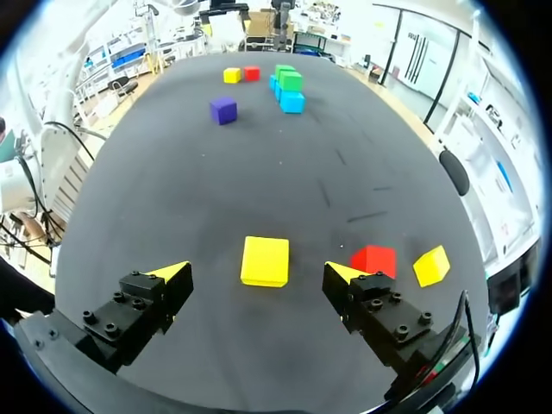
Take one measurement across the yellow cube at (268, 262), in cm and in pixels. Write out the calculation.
True size ≈ 3.0 cm
Edges: (242, 260), (288, 264)
Apparent size = √((288 − 242)² + (264 − 260)²) = 46 px
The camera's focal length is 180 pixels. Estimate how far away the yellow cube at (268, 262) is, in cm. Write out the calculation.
Distance from the camera = focal length × true size / apparent size = 180 × 3.0 / 46 = 11.7 cm
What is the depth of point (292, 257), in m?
0.15
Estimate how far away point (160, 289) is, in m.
0.06
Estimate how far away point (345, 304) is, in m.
0.07
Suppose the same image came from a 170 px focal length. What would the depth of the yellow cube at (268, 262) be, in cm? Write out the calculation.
Distance from the camera = focal length × true size / apparent size = 170 × 3.0 / 46 = 11.1 cm
